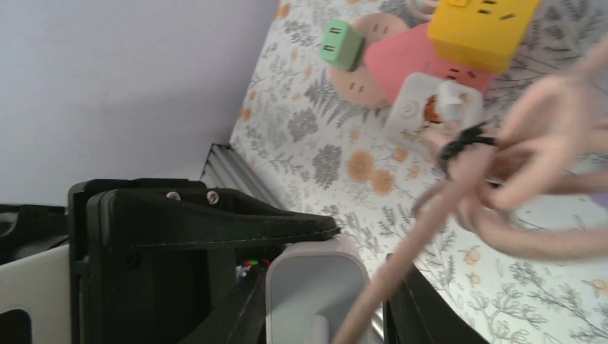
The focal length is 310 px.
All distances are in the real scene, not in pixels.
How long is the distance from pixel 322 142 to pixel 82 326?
1.195ft

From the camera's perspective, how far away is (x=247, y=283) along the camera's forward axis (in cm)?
7.9

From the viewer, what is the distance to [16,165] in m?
0.531

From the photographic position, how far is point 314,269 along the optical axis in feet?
0.263

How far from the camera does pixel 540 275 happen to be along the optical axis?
23.5 cm

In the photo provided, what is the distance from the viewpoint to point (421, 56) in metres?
0.281

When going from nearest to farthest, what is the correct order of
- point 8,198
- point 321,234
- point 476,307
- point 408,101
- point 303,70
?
point 321,234 → point 408,101 → point 476,307 → point 303,70 → point 8,198

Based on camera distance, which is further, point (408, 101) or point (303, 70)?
point (303, 70)

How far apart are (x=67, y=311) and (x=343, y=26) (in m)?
0.308

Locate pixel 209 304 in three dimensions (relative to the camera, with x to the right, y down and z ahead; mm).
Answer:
(-45, 61, 144)

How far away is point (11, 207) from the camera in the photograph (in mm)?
199

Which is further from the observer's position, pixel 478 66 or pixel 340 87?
pixel 340 87

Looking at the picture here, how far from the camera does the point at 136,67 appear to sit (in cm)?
55.6

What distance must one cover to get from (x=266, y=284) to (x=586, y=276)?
25.2 cm

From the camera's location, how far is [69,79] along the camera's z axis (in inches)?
20.21

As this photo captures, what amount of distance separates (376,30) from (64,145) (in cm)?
57.2

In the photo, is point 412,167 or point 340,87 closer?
point 412,167

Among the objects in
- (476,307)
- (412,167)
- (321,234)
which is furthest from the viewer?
(412,167)

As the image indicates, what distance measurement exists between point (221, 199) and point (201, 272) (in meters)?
0.037

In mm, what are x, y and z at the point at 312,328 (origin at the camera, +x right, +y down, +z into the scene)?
(2, 40, 80)

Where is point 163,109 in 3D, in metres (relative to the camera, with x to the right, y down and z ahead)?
(-0.286, -0.131, 0.615)

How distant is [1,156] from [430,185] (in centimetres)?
67.3

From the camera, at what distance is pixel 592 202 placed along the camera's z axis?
0.713 feet
